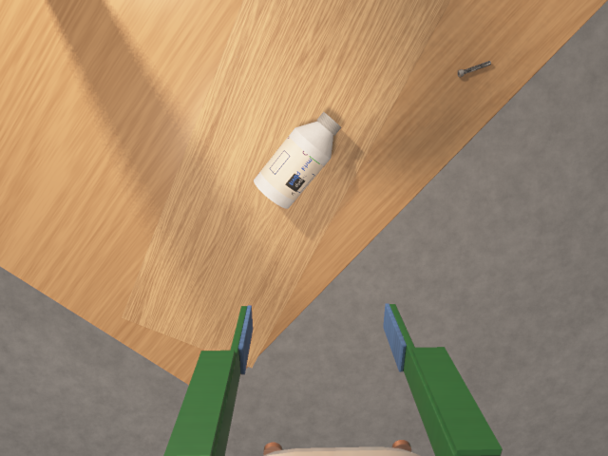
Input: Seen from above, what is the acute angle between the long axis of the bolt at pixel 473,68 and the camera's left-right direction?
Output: 19°
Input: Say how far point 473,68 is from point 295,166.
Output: 25.6 centimeters
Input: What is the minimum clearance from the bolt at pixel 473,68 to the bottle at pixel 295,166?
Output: 16.3 centimeters
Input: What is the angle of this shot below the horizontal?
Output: 71°
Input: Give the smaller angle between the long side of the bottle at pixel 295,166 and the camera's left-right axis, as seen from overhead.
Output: 50°
